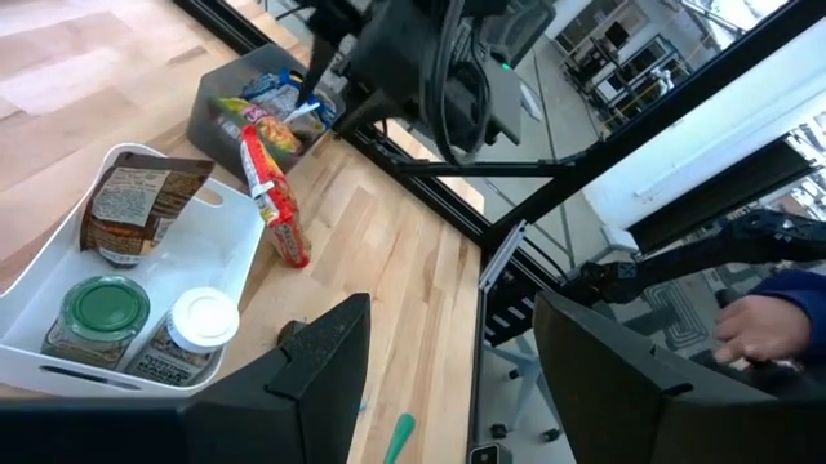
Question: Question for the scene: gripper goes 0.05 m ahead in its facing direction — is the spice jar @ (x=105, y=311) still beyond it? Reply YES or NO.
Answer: YES

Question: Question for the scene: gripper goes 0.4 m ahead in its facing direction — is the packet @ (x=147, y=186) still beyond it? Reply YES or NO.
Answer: NO

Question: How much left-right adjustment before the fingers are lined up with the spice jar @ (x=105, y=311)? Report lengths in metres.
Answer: left: 0.198

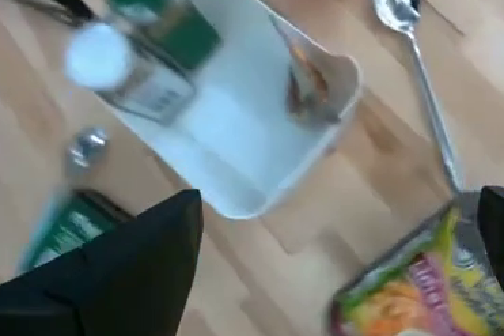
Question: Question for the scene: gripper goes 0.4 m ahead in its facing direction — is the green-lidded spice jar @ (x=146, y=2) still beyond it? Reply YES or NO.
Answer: NO

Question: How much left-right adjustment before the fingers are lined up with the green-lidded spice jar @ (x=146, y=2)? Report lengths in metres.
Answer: left: 0.122

